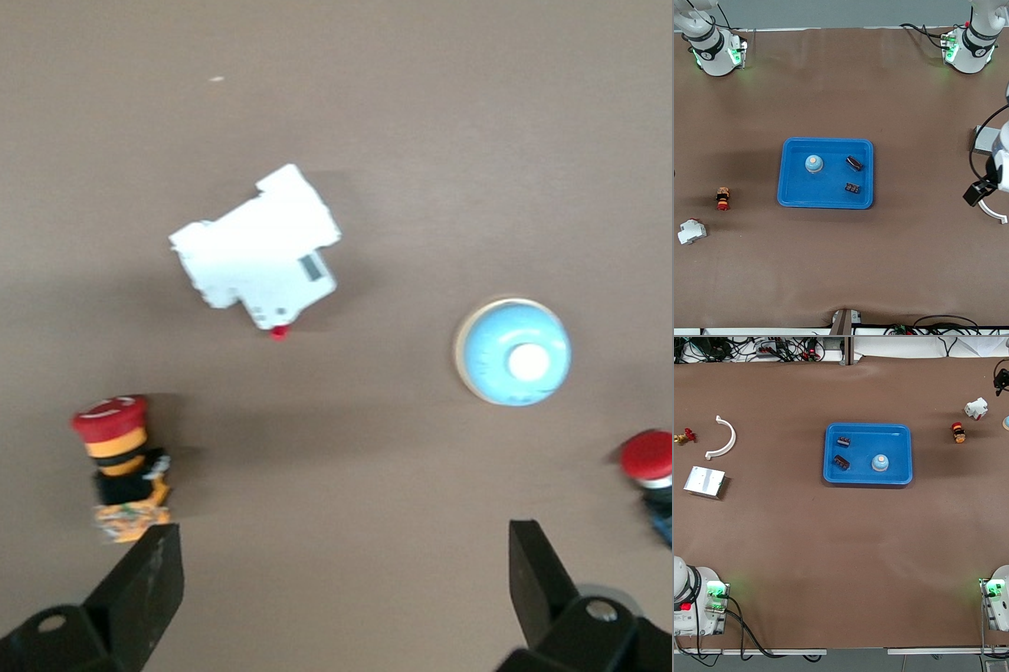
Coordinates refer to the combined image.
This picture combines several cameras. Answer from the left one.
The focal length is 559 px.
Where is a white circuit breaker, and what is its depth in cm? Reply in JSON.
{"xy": [260, 252], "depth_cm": 28.5}
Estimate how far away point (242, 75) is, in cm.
30.3
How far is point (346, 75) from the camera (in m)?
0.306
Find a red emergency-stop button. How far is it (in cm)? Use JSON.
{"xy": [120, 463], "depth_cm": 30.5}
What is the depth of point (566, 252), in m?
0.327
